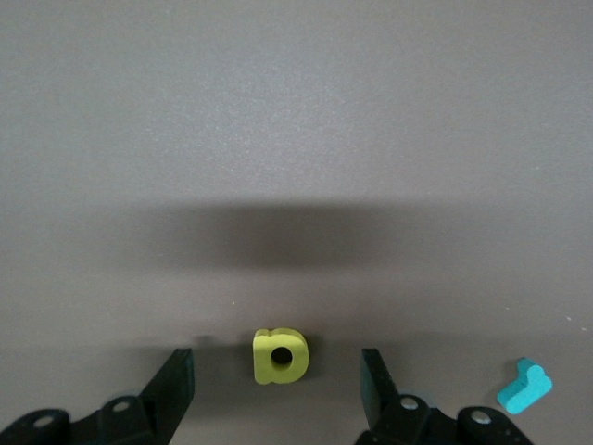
**Question:** What's the camera depth reading for the spot at pixel (249,120)? Give it in cm. A rough figure will do.
**Answer:** 16 centimeters

**Question:** What is the direct line distance between the spot at pixel (514,429) and the spot at pixel (249,120)? Give it in cm. A rough figure will do.
**Answer:** 14 centimeters

**Question:** Is distance camera to the spot at pixel (93,276) smaller than 40 centimeters?
**Answer:** Yes

**Question:** Is the spot at pixel (514,429) nearer the camera than the spot at pixel (506,245) is?
**Answer:** Yes

**Question:** What's the camera depth reading for the spot at pixel (14,103)? Give it in cm. A rough figure will do.
**Answer:** 15 centimeters

**Question:** Along the viewing direction, how far away is the spot at pixel (575,274)? Give it in cm. A rough figure will do.
**Answer:** 17 centimeters

